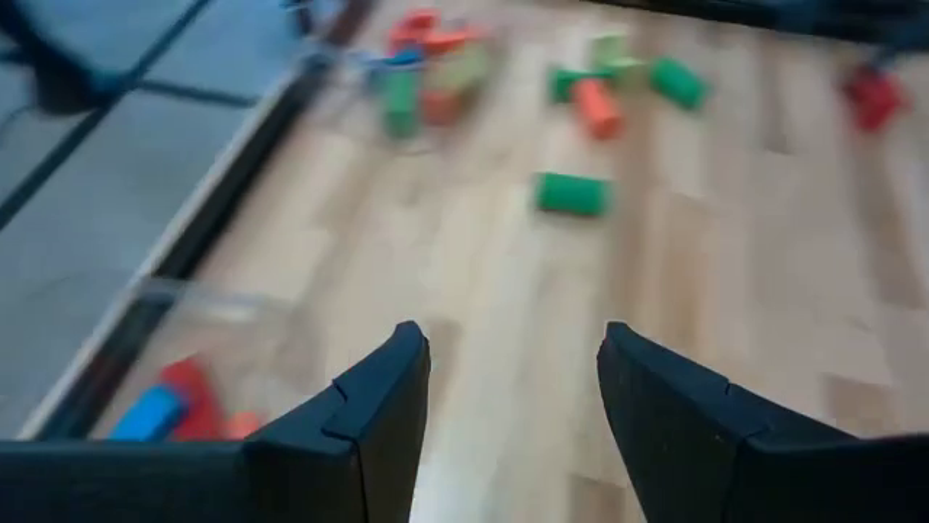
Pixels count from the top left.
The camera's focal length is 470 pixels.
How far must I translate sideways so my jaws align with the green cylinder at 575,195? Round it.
Right by 8 centimetres
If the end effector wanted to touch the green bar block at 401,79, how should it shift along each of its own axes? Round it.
Left by 8 centimetres, up by 7 centimetres, forward by 39 centimetres
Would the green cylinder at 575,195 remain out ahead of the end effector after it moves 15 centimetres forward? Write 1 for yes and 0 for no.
1
